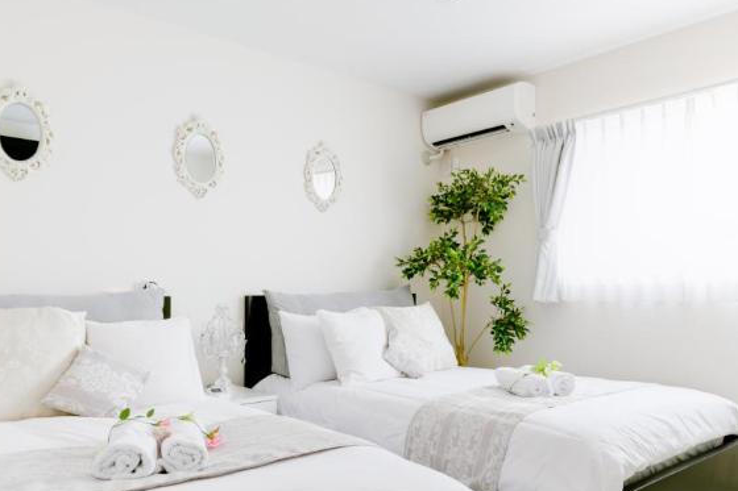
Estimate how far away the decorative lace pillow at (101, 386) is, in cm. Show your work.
Opposite edges: (64, 370), (140, 405)
Physical size ~ 30.3 cm
Size in pixels = sqrt((140 - 64)**2 + (405 - 370)**2) = 84 px
Focal length ~ 600 px
Depth = focal length * physical size / size in pixels = 600 * 30.3 / 84 = 216.4 cm
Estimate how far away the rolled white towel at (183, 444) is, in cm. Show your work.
Opposite edges: (183, 420), (183, 474)
Physical size ~ 13.7 cm
Size in pixels = 474 - 420 = 54 px
Depth = focal length * physical size / size in pixels = 600 * 13.7 / 54 = 152.2 cm
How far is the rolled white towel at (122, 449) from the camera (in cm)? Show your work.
Opposite edges: (94, 458), (158, 457)
Physical size ~ 15.6 cm
Size in pixels = sqrt((158 - 94)**2 + (458 - 457)**2) = 64 px
Depth = focal length * physical size / size in pixels = 600 * 15.6 / 64 = 146.2 cm
